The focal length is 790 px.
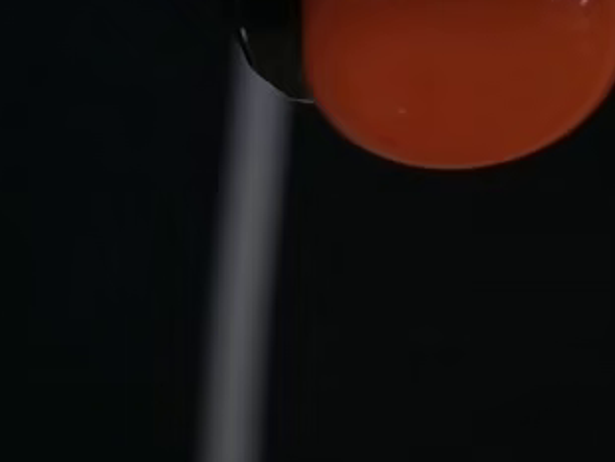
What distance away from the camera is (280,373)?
0.657 metres

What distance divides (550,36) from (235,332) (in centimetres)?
59.8

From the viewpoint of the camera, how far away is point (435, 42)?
6.1 cm

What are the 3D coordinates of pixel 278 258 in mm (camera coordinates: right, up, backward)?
(-22, -21, -618)

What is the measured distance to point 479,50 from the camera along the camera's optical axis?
0.202 feet

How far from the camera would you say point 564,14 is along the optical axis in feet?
0.196

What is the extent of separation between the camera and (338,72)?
65mm

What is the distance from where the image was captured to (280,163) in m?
0.593

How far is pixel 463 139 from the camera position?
0.223 feet

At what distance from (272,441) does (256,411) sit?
1.33 inches

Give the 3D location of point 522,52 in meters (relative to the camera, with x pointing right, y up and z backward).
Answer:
(0.017, 0.014, -0.061)

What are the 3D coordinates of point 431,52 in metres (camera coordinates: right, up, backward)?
(0.010, 0.014, -0.062)

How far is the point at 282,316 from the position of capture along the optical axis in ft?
2.091

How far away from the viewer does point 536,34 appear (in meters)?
0.061
